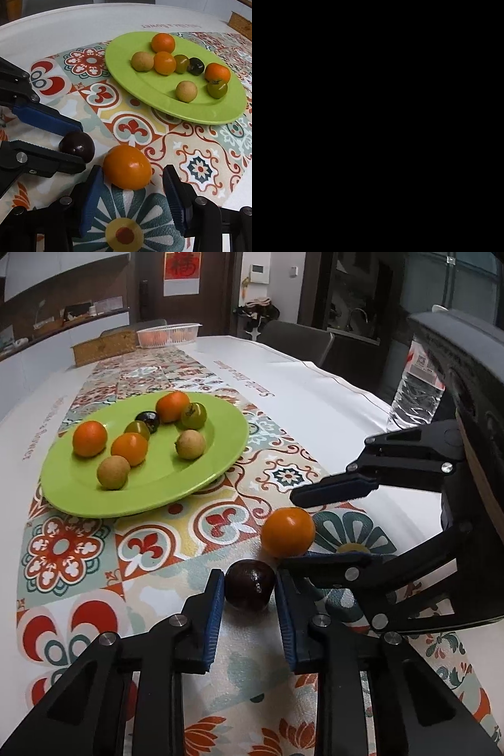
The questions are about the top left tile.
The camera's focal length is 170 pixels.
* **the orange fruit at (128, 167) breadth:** 3.7 centimeters
